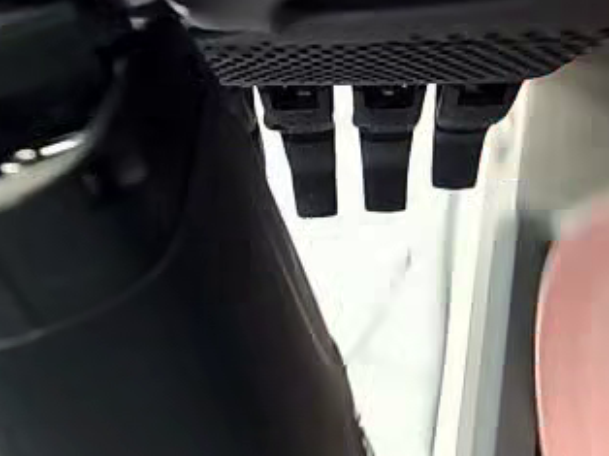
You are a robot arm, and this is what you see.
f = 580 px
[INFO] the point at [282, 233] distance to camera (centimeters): 8.1
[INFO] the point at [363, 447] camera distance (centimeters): 10.2
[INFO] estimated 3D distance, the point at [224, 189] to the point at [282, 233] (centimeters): 1.5
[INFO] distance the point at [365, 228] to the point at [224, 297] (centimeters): 39.1
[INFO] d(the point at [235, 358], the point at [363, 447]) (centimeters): 4.3
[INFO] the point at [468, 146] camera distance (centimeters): 14.8
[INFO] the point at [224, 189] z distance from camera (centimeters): 6.8
